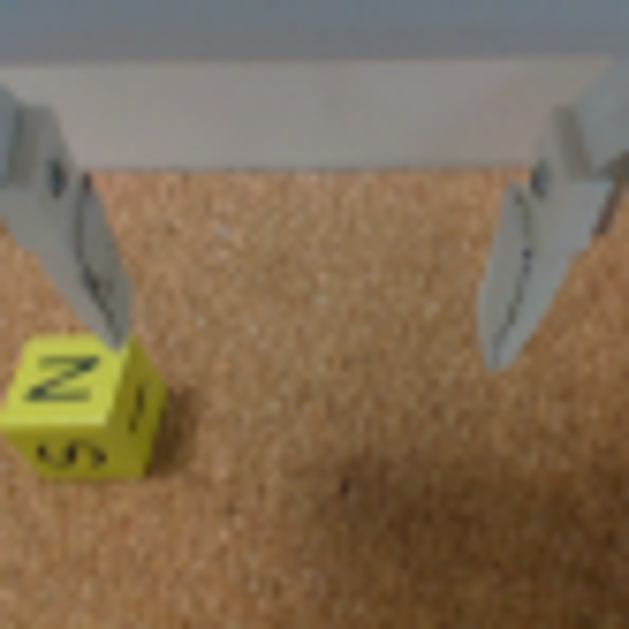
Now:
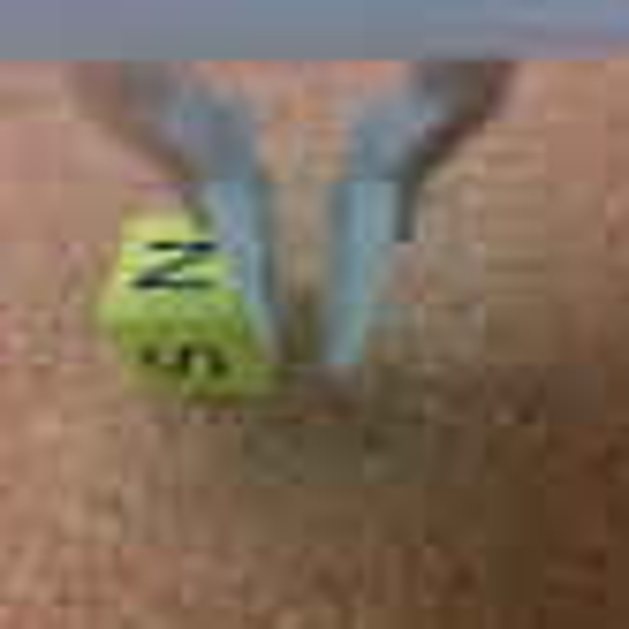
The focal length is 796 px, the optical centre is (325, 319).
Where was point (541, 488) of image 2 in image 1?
[352, 543]
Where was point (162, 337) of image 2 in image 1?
[49, 437]
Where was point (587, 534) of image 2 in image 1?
[383, 577]
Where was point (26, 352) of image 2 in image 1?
out of view
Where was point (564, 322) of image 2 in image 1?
[382, 406]
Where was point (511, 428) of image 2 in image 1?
[336, 495]
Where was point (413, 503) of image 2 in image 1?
[253, 561]
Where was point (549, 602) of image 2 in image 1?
out of view
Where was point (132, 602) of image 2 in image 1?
out of view
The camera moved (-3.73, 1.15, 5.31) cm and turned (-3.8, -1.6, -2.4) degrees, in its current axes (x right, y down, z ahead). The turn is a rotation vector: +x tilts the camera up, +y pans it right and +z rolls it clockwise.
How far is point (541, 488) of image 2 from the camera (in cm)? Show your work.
In image 1: (352, 543)
Lens distortion: small
Without the rotation = (352, 543) rotated by (3.8, 1.6, 2.4) degrees = (365, 489)
Disparity in x = 365 - 541 = -176 px
Pixels from centre = 365 - 325 = 40 px
Depth = (focal length * move right - pixels from centre * move ahead) / disparity = (796 * (-3.73) - 40 * 5.31) / (-176) = (-2969.08 - 212.4) / (-176) = -3181.48 / (-176) = 18.1 cm
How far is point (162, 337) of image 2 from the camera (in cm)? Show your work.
In image 1: (49, 437)
Lens distortion: small
Without the rotation = (49, 437) rotated by (3.8, 1.6, 2.4) degrees = (72, 372)
Disparity in x = 72 - 162 = -90 px
Pixels from centre = 72 - 325 = -253 px
Depth = (focal length * move right - pixels from centre * move ahead) / disparity = (796 * (-3.73) - (-253) * 5.31) / (-90) = (-2969.08 - (-1343.43)) / (-90) = -1625.65 / (-90) = 18.1 cm
